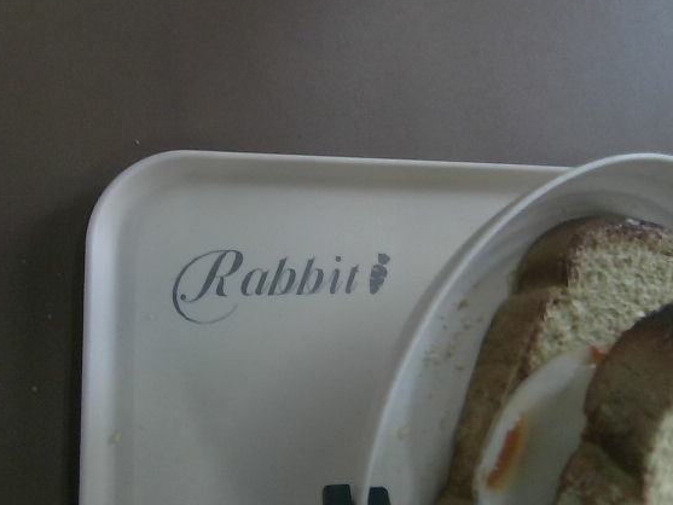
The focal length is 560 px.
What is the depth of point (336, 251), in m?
0.238
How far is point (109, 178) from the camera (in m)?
0.217
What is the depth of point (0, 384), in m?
0.197
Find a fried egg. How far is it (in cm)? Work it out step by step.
Location: (533, 433)
Opposite edges: (503, 408), (579, 442)
Apparent span = √((579 − 503)² + (442 − 408)²) = 83 px
Real span ≈ 2.2 cm
Depth = focal length × real span / apparent span = 560 × 2.2 / 83 = 14.8 cm
